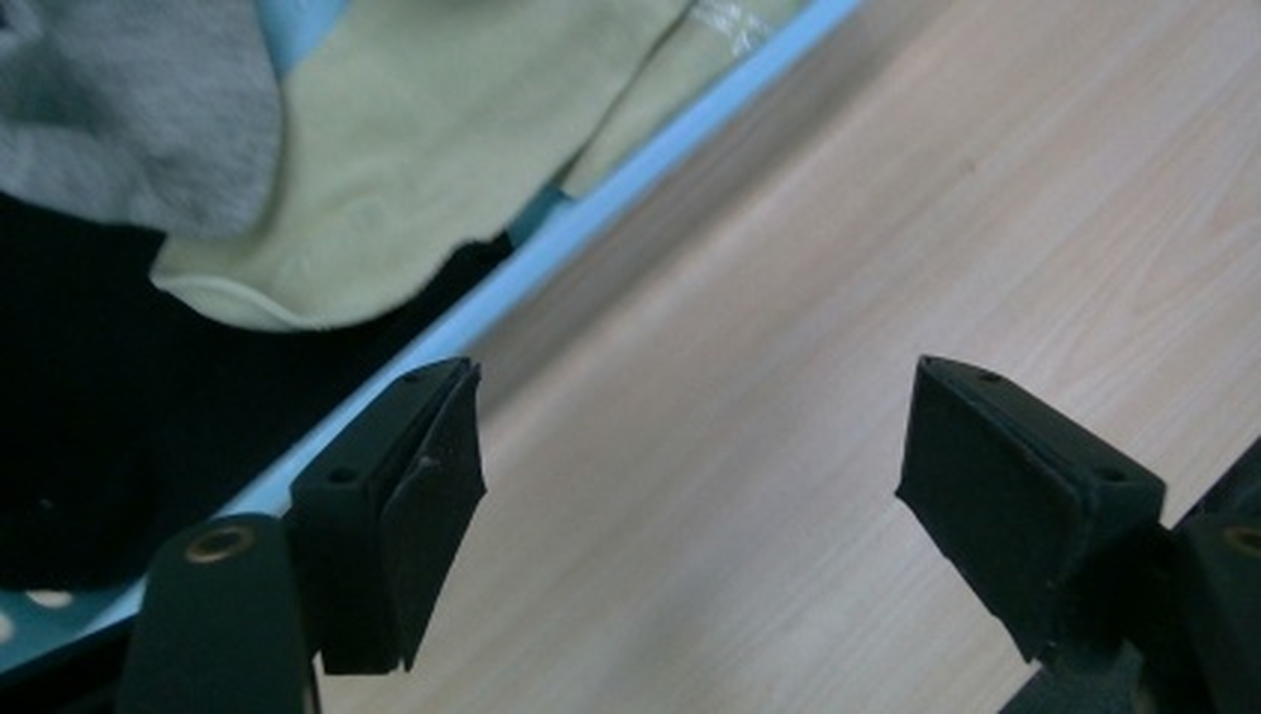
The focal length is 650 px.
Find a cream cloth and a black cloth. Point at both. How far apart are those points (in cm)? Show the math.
Cream cloth: at (453, 93), depth ≈ 18.0 cm
Black cloth: at (159, 400), depth ≈ 16.8 cm
Gap in the image plane ≈ 11.3 cm
Depth gap = 18.0 − 16.8 = 1.2 cm
Straight-line distance = √(gap in the image plane² + depth gap²) = √(11.3² + 1.2²) = 11.4 cm
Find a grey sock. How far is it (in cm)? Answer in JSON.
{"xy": [138, 81], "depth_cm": 16.2}
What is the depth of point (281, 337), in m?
0.17
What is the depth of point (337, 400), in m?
0.17
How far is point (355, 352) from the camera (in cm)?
17.4
